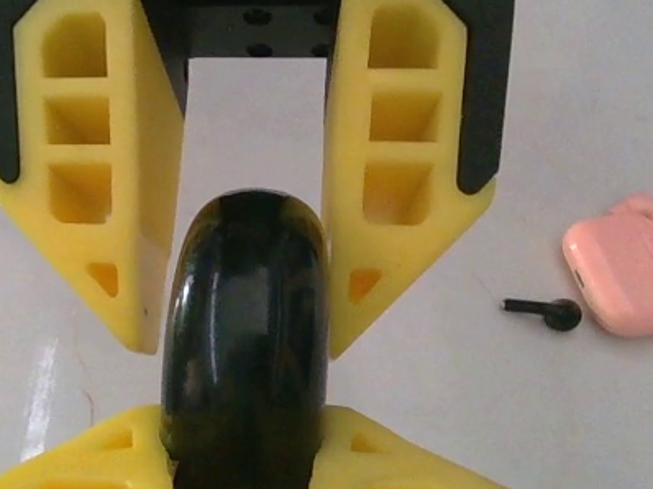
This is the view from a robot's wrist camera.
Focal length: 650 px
Euclidean distance to the gripper's fingertips: which is smaller, that of the case at (627,279) or that of the black disc at (245,299)? Name the object. black disc
To get the dark bud at (543,310) over to the black disc at (245,299), would it have to go right or left in the image? left
Is the dark bud at (543,310) farther from or closer to the camera than the black disc at (245,299)? State which. farther
